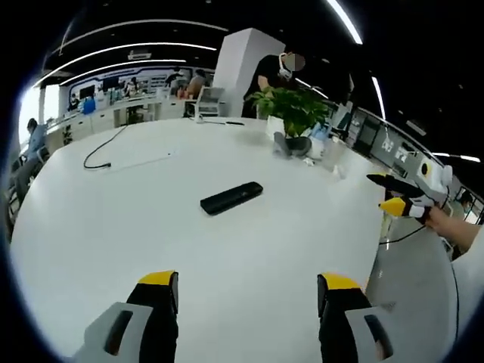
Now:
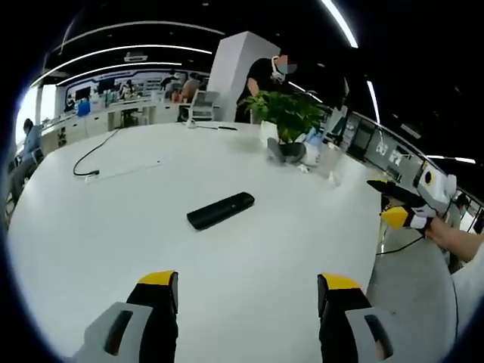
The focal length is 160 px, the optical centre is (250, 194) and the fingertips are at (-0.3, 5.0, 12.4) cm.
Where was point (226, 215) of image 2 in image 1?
[236, 202]
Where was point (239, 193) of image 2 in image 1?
[248, 182]
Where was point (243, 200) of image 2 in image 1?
[252, 188]
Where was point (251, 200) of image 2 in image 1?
[260, 189]
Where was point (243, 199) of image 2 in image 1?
[252, 188]
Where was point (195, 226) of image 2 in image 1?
[207, 211]
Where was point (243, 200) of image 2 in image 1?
[252, 189]
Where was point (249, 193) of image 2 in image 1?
[257, 183]
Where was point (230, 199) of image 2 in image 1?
[240, 188]
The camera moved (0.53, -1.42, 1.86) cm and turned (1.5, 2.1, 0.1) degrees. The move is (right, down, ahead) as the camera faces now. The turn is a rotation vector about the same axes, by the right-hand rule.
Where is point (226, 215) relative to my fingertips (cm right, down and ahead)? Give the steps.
Match in image 1: (236, 202)
Lens distortion: small
With the camera's turn undone = (236, 202) rotated by (-1.5, -2.1, -0.1) degrees = (230, 206)
Parallax in y = 206 − 215 = -9 px, too small to triangulate
Depth by eye ≈ 30.4 cm
Right of the camera = (x − centre x) × depth / focal length = (226 − 250) × 30.4 / 160 = -4.6 cm
Down from the camera = (y − centre y) × depth / focal length = (215 − 194) × 30.4 / 160 = 4.0 cm
Offset = (right, down, depth) − fingertips = (-4.6, 4.0, 30.4) − (-0.3, 5.0, 12.4) = (-4.3, -1.0, 18.0) cm
Between the fingers? no
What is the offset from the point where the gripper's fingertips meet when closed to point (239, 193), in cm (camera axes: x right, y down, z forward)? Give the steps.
Match in image 1: (248, 182)
Lens distortion: small
With the camera's turn undone = (248, 182) rotated by (-1.5, -2.1, -0.1) degrees = (242, 186)
Parallax in y = 186 − 193 = -7 px, too small to triangulate
Depth by eye ≈ 36.3 cm
Right of the camera ≈ -2.6 cm
Down from the camera ≈ -0.4 cm
Offset = (right, down, depth) − fingertips = (-2.6, -0.4, 36.3) − (-0.3, 5.0, 12.4) = (-2.3, -5.4, 23.9) cm
Between the fingers? no
